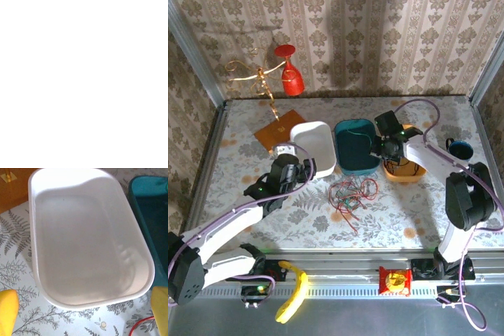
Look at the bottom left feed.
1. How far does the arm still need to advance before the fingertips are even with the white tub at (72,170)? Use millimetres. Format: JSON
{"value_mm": 256}
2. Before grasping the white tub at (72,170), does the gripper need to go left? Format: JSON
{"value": true}
